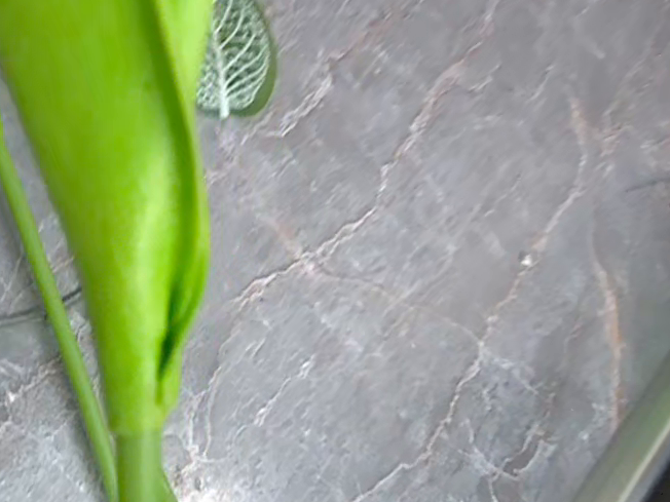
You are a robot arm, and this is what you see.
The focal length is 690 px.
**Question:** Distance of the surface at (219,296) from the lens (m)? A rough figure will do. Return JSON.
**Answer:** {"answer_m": 0.20}

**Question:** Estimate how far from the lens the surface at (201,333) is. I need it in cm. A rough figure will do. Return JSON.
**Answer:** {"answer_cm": 20}

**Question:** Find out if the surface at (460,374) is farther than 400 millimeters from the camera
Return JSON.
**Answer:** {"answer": false}

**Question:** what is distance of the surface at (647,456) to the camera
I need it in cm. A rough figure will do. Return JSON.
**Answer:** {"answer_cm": 32}

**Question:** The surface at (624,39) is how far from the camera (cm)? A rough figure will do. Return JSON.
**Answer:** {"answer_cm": 38}

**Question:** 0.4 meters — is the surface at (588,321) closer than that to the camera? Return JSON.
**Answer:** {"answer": true}

